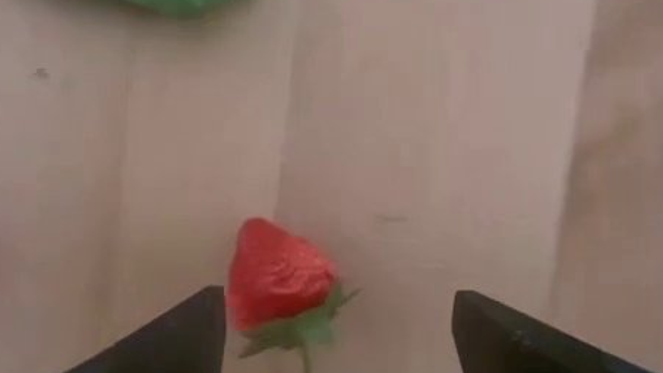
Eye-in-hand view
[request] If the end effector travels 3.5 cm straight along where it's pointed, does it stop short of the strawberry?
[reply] no
